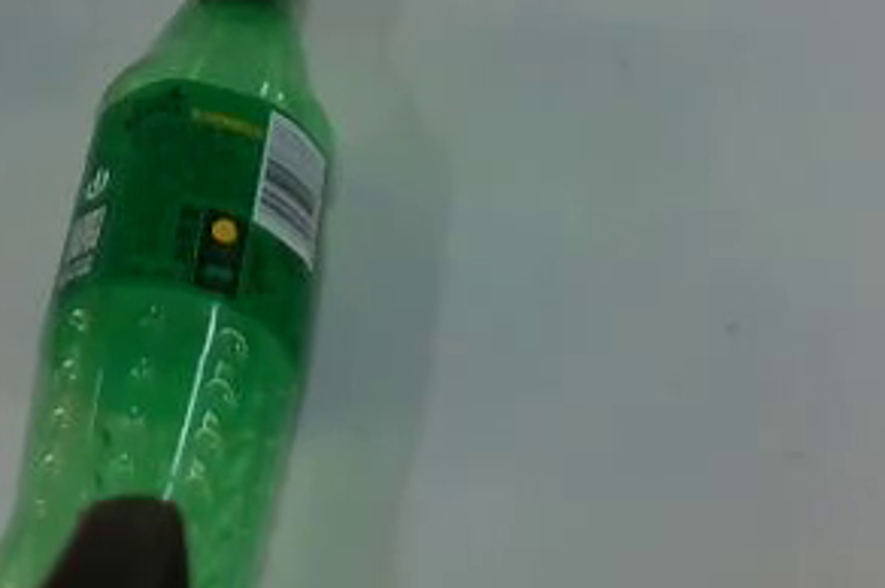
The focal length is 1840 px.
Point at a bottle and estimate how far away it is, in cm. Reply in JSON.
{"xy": [183, 298], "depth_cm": 40.3}
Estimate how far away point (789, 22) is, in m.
0.52
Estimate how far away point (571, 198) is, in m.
0.49
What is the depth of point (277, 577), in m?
0.42
